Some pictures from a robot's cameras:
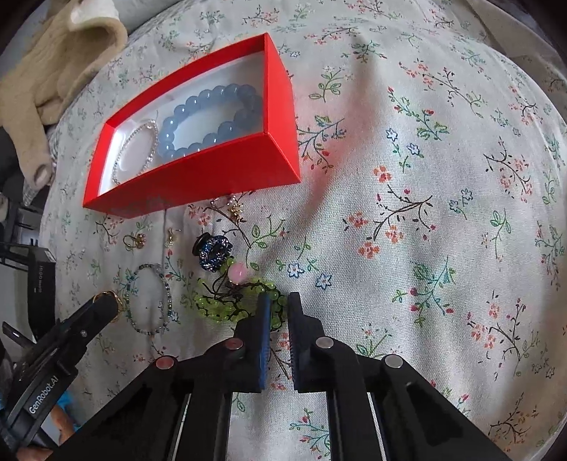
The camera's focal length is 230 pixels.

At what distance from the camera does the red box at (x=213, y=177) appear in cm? 12.5 cm
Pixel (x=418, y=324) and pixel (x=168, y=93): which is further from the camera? pixel (x=168, y=93)
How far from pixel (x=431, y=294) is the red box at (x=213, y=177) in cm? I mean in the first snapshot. 14.5 cm
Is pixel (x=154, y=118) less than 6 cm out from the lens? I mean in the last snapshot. no
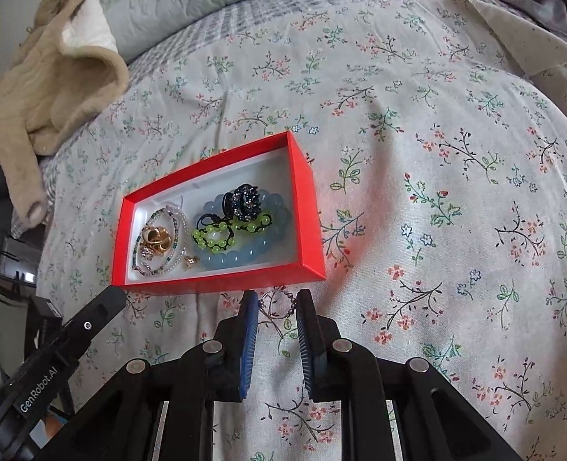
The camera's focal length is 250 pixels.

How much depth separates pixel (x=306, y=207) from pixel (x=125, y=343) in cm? 6.4 cm
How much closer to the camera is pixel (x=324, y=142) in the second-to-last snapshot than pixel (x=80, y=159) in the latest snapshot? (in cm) 29.8 cm
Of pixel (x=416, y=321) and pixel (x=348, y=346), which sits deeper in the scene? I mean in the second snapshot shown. pixel (x=416, y=321)
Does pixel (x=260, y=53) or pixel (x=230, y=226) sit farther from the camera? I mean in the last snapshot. pixel (x=260, y=53)
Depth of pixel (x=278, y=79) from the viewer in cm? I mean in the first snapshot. 11.8 cm
